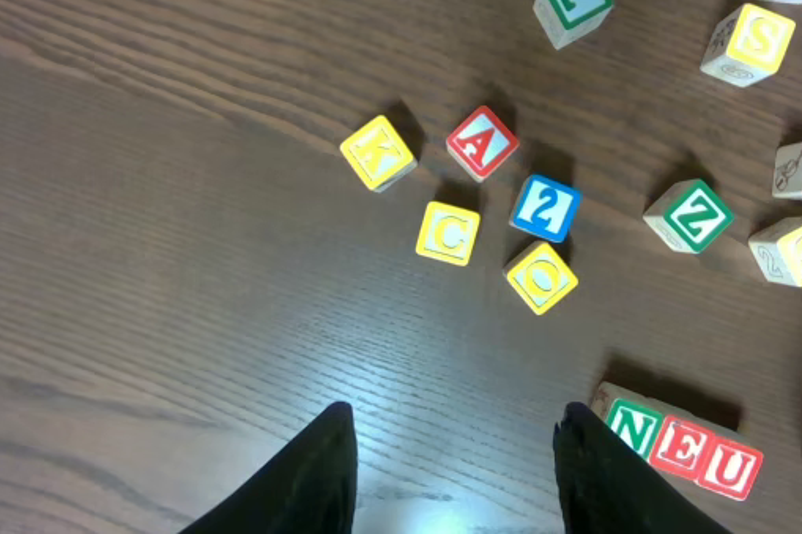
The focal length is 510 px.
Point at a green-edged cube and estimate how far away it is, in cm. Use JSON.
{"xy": [687, 216], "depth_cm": 27.6}
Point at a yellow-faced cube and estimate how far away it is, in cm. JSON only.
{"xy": [539, 274], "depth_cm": 27.9}
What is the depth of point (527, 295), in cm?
28.0
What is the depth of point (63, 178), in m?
0.31
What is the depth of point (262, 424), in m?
0.32
